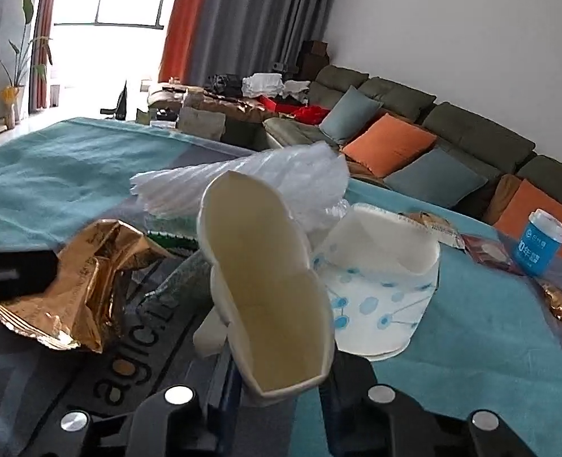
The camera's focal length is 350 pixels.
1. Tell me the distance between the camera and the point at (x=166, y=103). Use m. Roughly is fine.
2.2 m
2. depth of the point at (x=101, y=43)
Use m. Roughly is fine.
3.4 m
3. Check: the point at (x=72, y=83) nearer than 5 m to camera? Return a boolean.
true
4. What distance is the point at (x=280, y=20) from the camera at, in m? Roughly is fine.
3.3 m
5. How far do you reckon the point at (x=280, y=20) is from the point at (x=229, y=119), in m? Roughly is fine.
1.9 m
